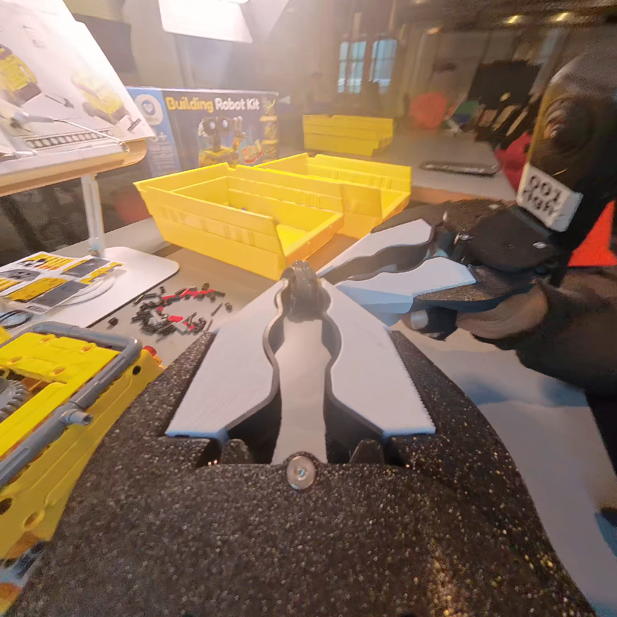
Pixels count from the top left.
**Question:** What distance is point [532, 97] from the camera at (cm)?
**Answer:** 356cm

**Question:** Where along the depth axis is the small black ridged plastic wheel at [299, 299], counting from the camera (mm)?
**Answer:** 147mm

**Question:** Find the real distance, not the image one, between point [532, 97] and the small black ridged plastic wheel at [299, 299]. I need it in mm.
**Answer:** 5434mm

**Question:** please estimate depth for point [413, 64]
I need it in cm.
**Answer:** 402cm

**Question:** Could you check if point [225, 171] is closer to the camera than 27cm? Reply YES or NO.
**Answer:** NO

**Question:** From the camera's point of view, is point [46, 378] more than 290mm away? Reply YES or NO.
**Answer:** NO

